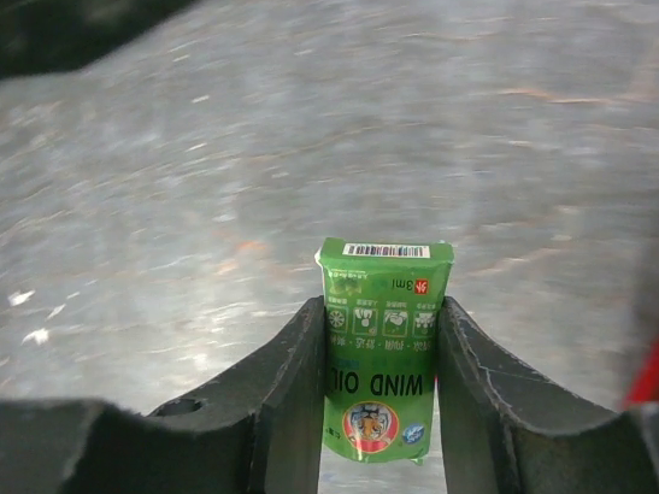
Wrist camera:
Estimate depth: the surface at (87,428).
Approximately 1.5 inches

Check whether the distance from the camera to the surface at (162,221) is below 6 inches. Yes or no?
No

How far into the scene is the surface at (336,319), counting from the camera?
Approximately 5.1 inches

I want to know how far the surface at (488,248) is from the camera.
Approximately 11.3 inches

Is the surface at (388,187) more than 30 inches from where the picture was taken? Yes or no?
No

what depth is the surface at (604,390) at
Approximately 11.0 inches

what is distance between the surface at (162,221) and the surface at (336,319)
Approximately 8.1 inches

